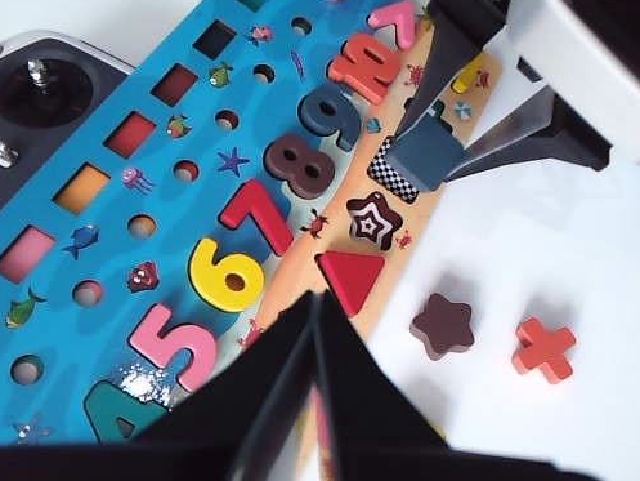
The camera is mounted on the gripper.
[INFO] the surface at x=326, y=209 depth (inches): 12.8
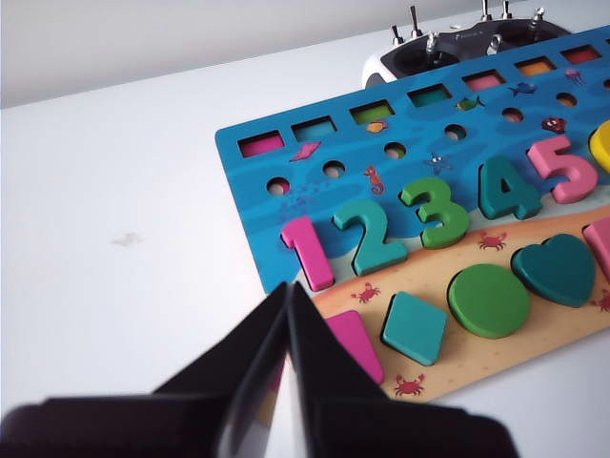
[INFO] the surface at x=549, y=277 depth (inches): 7.7
